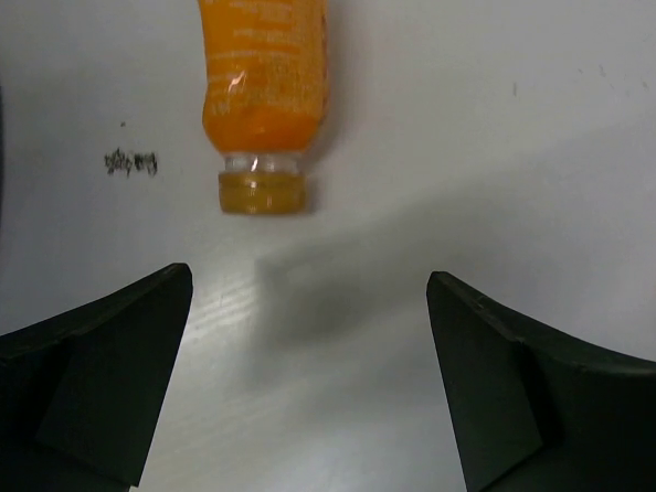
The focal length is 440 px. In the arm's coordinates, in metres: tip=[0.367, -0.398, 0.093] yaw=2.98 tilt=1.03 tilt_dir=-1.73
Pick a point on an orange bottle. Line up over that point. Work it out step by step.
Orange bottle: at (264, 9)
Going straight down, the gripper lands at: (313, 284)
Gap right in the picture ≈ -0.020 m
Gap up in the picture ≈ 0.108 m
Picture right, in the arm's axes = (cos(yaw), sin(yaw)) = (cos(2.98), sin(2.98)) = (-0.987, 0.161)
Picture up, in the arm's axes = (-sin(yaw), cos(yaw)) = (-0.161, -0.987)
Move = gap right · picture right + gap up · picture up = -0.020 · (-0.987, 0.161) + 0.108 · (-0.161, -0.987) = (0.002, -0.110) m
New position = tip + move = (0.367, -0.398) + (0.002, -0.110) = (0.369, -0.508) m
Distance to move = √(0.002² + (-0.110)²) = 0.110 m
Already lined up (within 0.02 m)? 0.110 ≥ 0.02, so no
